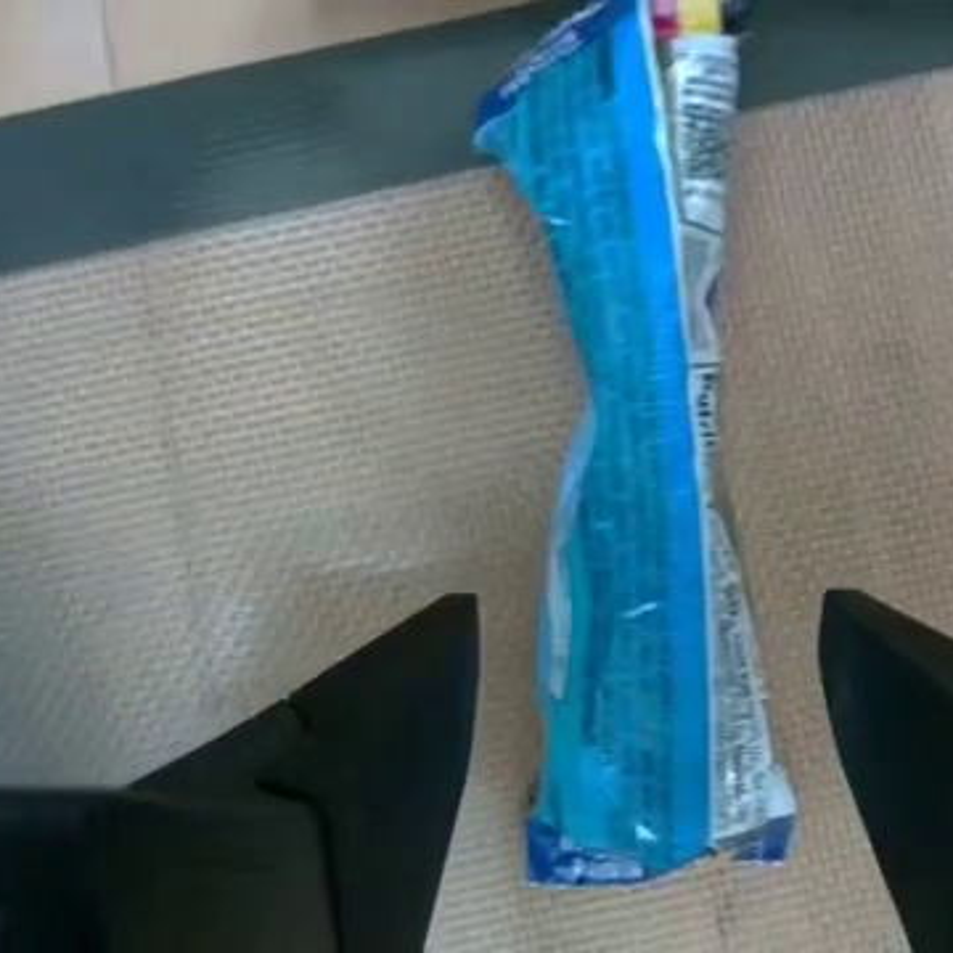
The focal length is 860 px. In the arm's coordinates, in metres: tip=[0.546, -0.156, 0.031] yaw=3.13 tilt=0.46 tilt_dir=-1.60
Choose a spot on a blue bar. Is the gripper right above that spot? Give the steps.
Blue bar: pixel (636, 477)
Where the gripper would land: (657, 634)
Error right in the picture ≈ -0.003 m
Error up in the picture ≈ 0.020 m
Picture right, in the arm's axes = (cos(yaw), sin(yaw)) = (cos(3.13), sin(3.13)) = (-1.000, 0.012)
Picture up, in the arm's axes = (-sin(yaw), cos(yaw)) = (-0.012, -1.000)
Move = error right × picture right + error up × picture up = -0.003 × (-1.000, 0.012) + 0.020 × (-0.012, -1.000) = (0.003, -0.020) m
New position = tip + move = (0.546, -0.156) + (0.003, -0.020) = (0.549, -0.176) m
Length of the move = √(0.003² + (-0.020)²) = 0.02022 m
Lined up (within 0.02 m)? 0.02022 ≥ 0.02, so no
